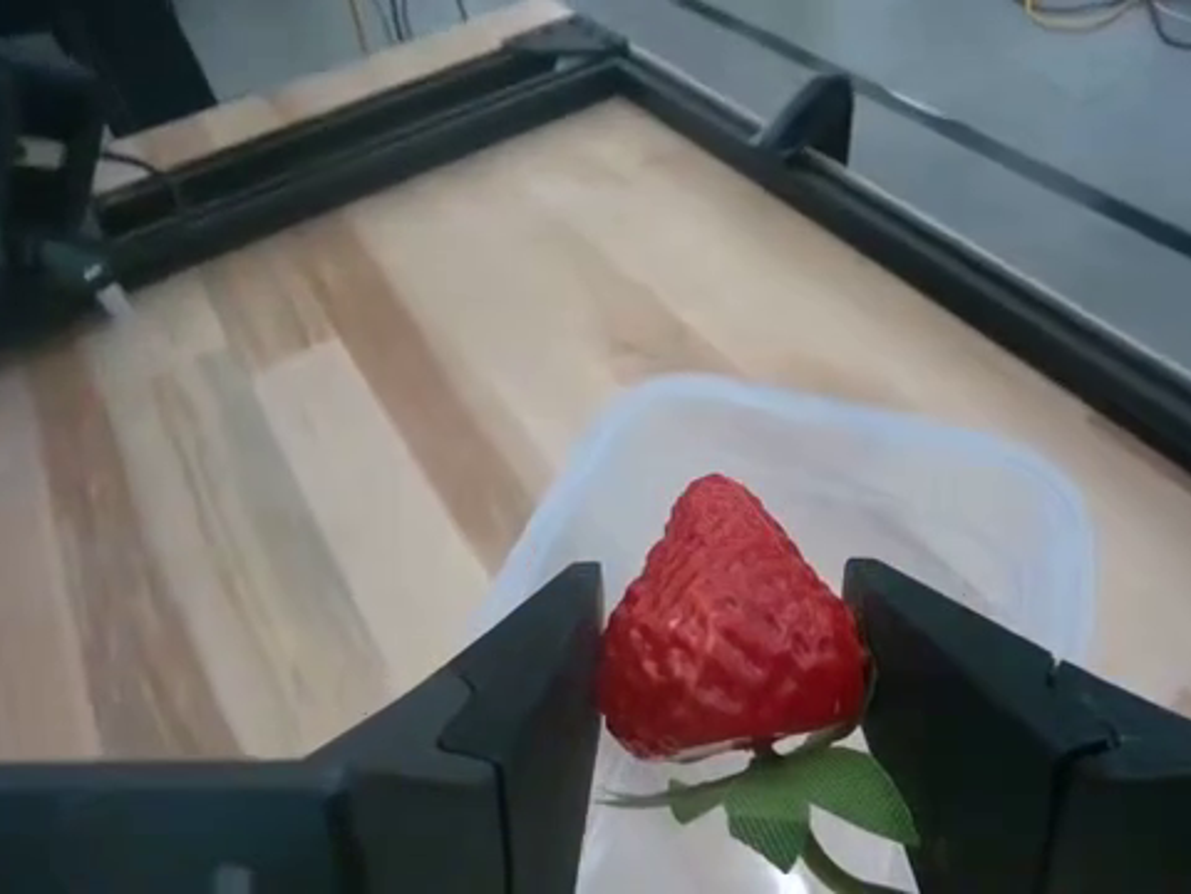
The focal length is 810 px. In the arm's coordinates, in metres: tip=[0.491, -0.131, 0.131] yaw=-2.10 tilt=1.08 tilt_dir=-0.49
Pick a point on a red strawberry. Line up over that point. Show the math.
Red strawberry: pixel (730, 641)
Going straight down, the gripper lands at: (726, 589)
Offset right in the picture ≈ 0.000 m
Offset up in the picture ≈ -0.013 m
Picture right, in the arm's axes = (cos(yaw), sin(yaw)) = (cos(-2.10), sin(-2.10)) = (-0.505, -0.863)
Picture up, in the arm's axes = (-sin(yaw), cos(yaw)) = (0.863, -0.505)
Move = offset right × picture right + offset up × picture up = 0.000 × (-0.505, -0.863) + (-0.013) × (0.863, -0.505) = (-0.011, 0.007) m
Target = tip + move = (0.491, -0.131) + (-0.011, 0.007) = (0.480, -0.124) m
Length of the move = √((-0.011)² + 0.007²) = 0.013 m
Lined up before moving (within 0.02 m)? 0.013 < 0.02, so yes
